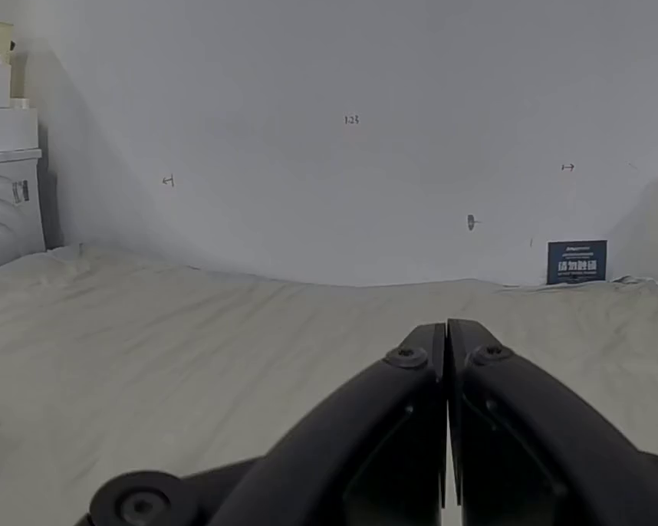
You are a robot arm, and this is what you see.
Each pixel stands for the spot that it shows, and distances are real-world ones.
Work out how far the spot at pixel (285,94) is from the spot at pixel (605,238). -> 3.3 ft
the depth at the spot at pixel (491,261)? -> 3.8 ft
From the camera's point of view, is the spot at pixel (564,83) or the spot at pixel (228,231) farther away? -> the spot at pixel (228,231)
